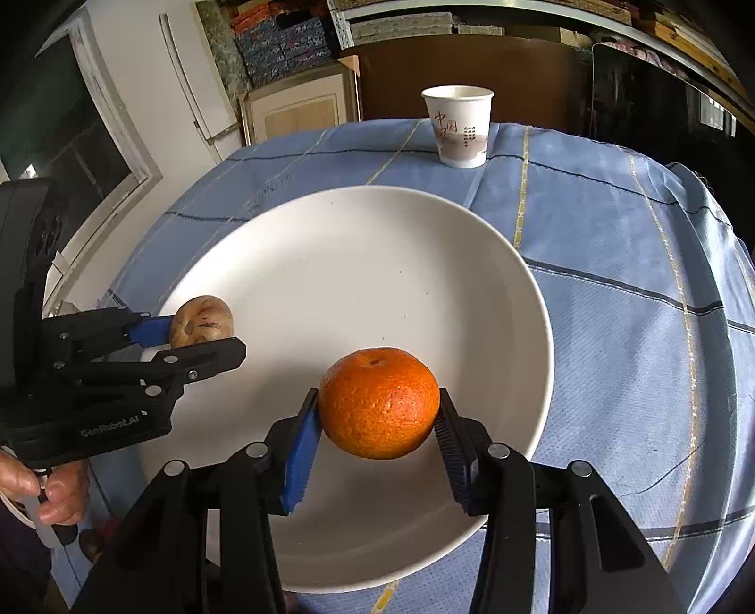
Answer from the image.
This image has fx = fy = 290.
Since the white oval plate at pixel [331, 274] won't move, the paper cup must go to the left in the image to meet it.
Looking at the image, the white oval plate at pixel [331, 274] is positioned relative to the paper cup in this vertical direction: down.
Vertical direction in the photo, the paper cup to the orange fruit at pixel [378, 401]: down.
